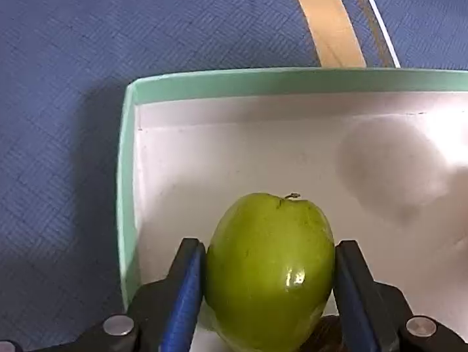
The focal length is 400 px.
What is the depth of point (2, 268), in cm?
11.5
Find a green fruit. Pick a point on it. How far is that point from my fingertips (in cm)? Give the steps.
Where the fingertips would meet: pixel (262, 247), depth ≈ 13.1 cm
Green fruit: pixel (270, 254), depth ≈ 10.3 cm
Ahead = object depth − fingertip depth = 10.3 − 13.1 = -2.8 cm
Right of the fingertips ≈ 0.2 cm
Down from the fingertips ≈ -0.6 cm
Total distance = √(ahead² + right² + down²) = √((-2.8)² + 0.2² + (-0.6)²) = 2.9 cm
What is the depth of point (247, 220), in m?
0.109
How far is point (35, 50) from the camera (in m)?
0.152
